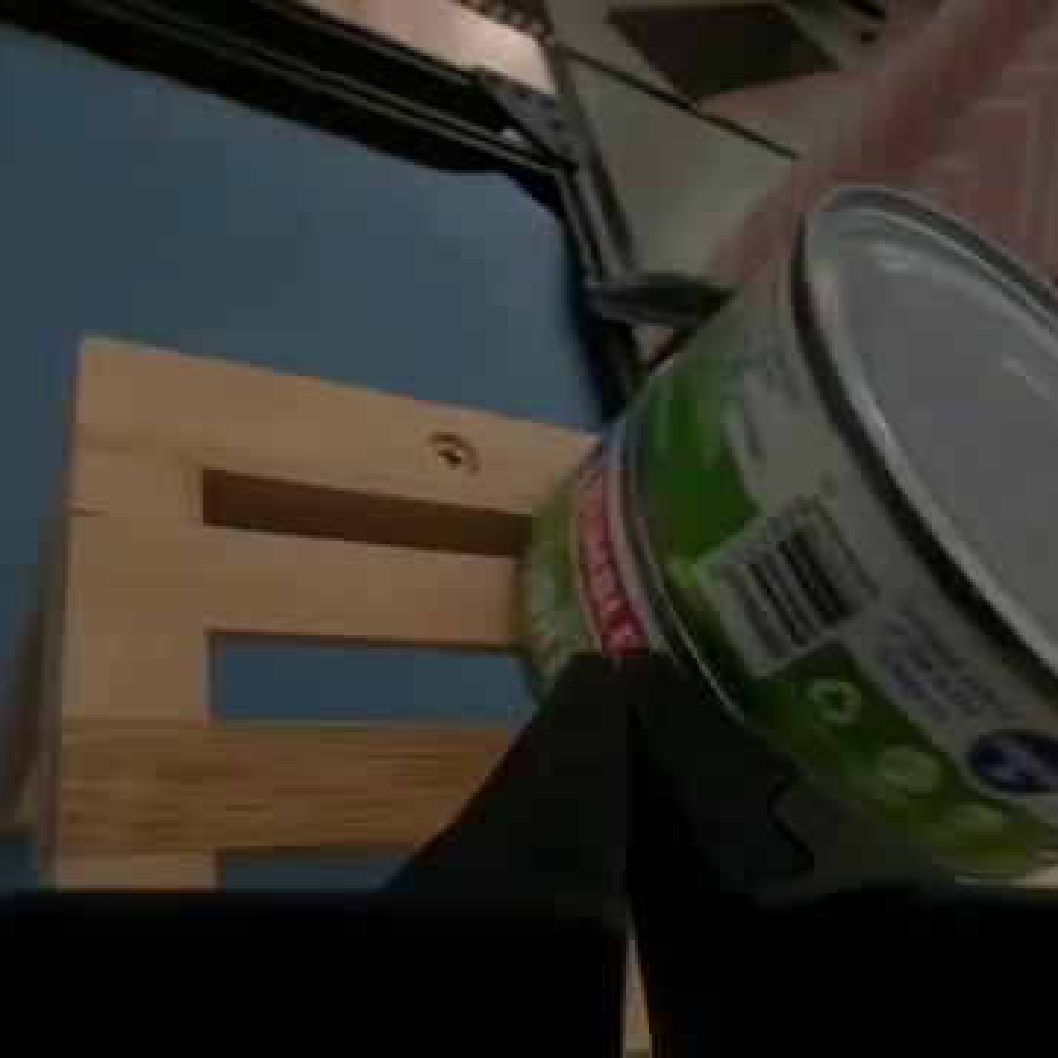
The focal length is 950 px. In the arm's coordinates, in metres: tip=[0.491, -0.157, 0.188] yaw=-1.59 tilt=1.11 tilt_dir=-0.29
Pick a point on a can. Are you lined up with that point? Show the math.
Can: at (924, 539)
Going straight down, the gripper lands at: (201, 1028)
Offset right in the image ≈ 0.015 m
Offset up in the image ≈ 0.004 m
Image right, in the arm's axes = (cos(yaw), sin(yaw)) = (cos(-1.59), sin(-1.59)) = (-0.019, -1.000)
Image up, in the arm's axes = (-sin(yaw), cos(yaw)) = (1.000, -0.019)
Move = offset right × image right + offset up × image up = 0.015 × (-0.019, -1.000) + 0.004 × (1.000, -0.019) = (0.004, -0.015) m
New position = tip + move = (0.491, -0.157) + (0.004, -0.015) = (0.495, -0.172) m
Length of the move = √(0.004² + (-0.015)²) = 0.016 m
Lined up (within 0.02 m)? 0.016 < 0.02, so yes
